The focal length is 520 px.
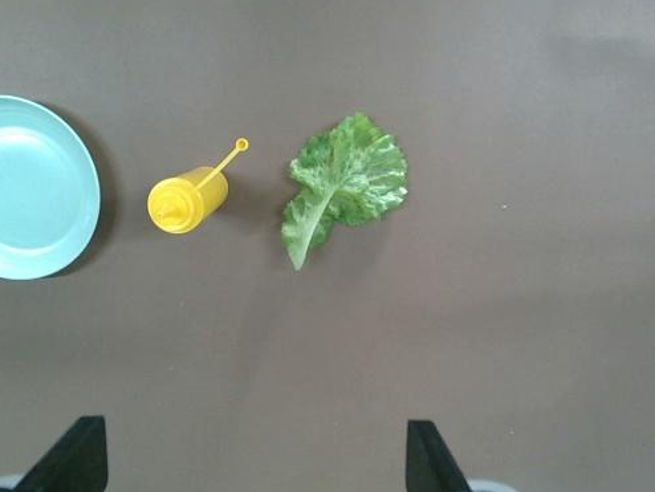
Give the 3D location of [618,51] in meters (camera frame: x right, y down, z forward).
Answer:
(0.301, -0.202, 0.547)

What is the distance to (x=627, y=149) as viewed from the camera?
1.870 feet

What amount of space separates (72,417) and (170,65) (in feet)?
1.44

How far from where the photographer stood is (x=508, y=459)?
2.132ft

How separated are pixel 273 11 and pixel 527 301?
0.42 metres

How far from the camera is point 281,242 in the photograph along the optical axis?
0.58 meters

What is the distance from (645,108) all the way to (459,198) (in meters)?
0.21

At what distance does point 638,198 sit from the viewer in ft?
1.91

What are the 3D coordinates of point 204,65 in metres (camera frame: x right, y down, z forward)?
(-0.129, -0.190, 0.532)

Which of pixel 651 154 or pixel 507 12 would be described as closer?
pixel 507 12

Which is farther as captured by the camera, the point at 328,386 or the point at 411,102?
the point at 328,386

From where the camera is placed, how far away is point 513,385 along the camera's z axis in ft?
2.06

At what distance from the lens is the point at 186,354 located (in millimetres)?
603

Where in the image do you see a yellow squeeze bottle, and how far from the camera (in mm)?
(187, 200), 413 mm

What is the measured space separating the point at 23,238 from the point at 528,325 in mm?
588

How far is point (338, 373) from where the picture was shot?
61.6 cm

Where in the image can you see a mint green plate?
[5, 186]

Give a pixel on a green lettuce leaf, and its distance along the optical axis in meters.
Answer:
(342,181), 0.547 meters

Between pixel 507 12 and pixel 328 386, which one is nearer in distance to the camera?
pixel 507 12

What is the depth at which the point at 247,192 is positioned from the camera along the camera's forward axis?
564mm
